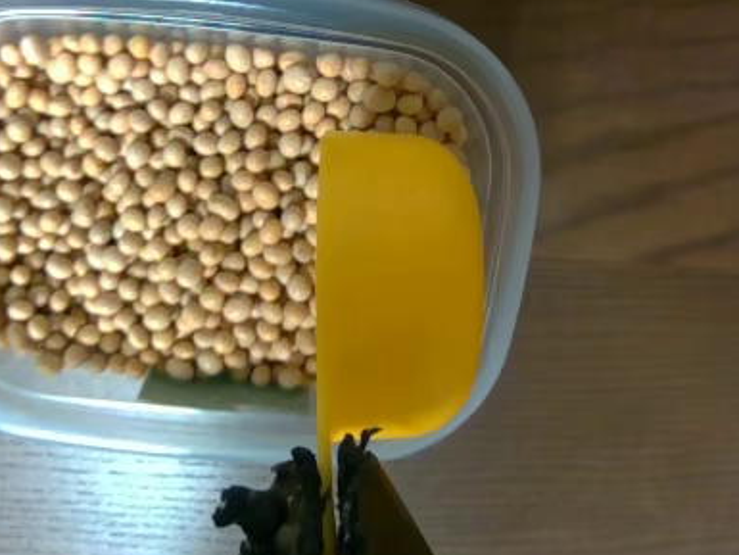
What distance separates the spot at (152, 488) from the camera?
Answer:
0.251 m
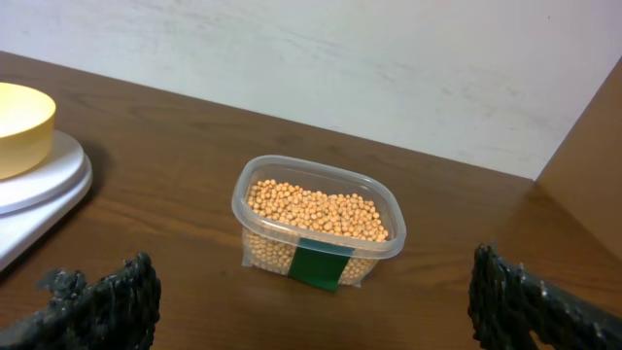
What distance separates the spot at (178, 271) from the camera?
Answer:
0.276 m
